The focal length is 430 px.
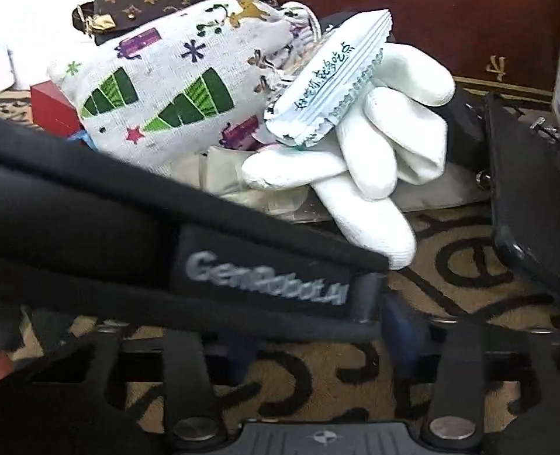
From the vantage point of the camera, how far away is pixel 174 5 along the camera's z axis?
266mm

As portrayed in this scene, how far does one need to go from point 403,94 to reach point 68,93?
0.17 m

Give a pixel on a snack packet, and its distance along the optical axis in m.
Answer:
(330, 81), 0.155 m

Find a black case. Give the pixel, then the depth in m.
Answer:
(541,204), 0.175 m

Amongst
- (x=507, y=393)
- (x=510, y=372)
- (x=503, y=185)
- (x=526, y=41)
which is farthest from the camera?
(x=526, y=41)

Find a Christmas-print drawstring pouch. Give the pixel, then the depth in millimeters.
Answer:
(172,87), 200 millimeters

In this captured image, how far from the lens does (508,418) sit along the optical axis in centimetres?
12.0

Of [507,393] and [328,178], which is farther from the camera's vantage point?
[328,178]

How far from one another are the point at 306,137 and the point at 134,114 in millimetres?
93

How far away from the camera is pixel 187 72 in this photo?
20.0 centimetres

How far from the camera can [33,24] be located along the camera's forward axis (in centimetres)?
43.1

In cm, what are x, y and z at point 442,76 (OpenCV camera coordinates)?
(6.4, -5.9, 15.7)

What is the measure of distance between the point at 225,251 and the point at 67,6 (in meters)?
0.48

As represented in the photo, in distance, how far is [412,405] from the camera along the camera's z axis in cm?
13.2

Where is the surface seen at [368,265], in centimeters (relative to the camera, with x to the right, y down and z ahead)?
(1.4, 0.6, 7.0)

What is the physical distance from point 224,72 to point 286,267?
0.16 metres

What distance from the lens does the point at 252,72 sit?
8.15 inches

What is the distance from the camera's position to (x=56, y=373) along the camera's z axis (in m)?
0.07

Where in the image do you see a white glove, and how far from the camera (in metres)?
(371, 151), 0.166 metres

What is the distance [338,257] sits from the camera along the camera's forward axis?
0.218 ft

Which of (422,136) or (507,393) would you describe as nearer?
(507,393)
